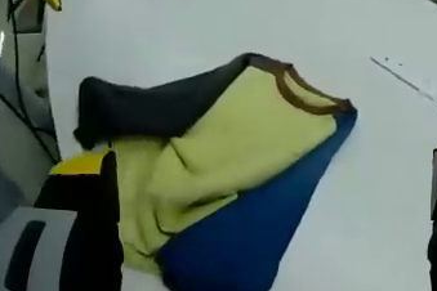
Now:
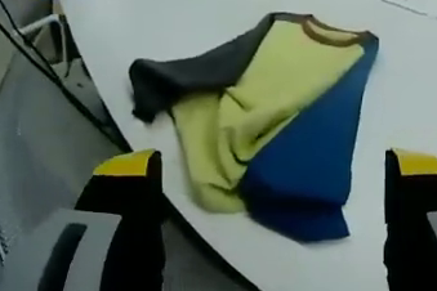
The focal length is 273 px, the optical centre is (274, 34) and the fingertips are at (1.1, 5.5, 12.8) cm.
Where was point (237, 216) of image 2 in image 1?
[153, 278]
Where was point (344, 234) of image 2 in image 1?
out of view
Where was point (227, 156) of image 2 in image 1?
[149, 222]
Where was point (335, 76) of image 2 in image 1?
[297, 151]
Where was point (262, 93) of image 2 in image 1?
[210, 153]
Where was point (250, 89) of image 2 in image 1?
[198, 145]
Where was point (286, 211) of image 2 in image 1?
out of view
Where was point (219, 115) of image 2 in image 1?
[156, 168]
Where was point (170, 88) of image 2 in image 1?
[112, 124]
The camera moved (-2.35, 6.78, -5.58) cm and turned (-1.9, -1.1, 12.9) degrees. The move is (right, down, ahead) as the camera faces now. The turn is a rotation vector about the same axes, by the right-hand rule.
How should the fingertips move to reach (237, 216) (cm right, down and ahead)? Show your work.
Same point in image 1: (153, 278)
Lens distortion: too large to triangulate
Depth: about 22.7 cm
Right of the camera: about -3.7 cm
Down from the camera: about 18.3 cm
Offset = (right, down, depth) - fingertips = (-3.7, 18.3, 22.7) - (1.1, 5.5, 12.8) = (-4.8, 12.8, 9.9) cm
Between the fingers? no
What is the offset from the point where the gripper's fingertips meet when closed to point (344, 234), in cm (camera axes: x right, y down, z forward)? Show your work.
Same point in image 1: out of view, so can't triangulate
Depth: about 19.7 cm
Right of the camera: about 6.5 cm
Down from the camera: about 18.7 cm
Offset = (right, down, depth) - fingertips = (6.5, 18.7, 19.7) - (1.1, 5.5, 12.8) = (5.4, 13.2, 6.9) cm
Between the fingers? no
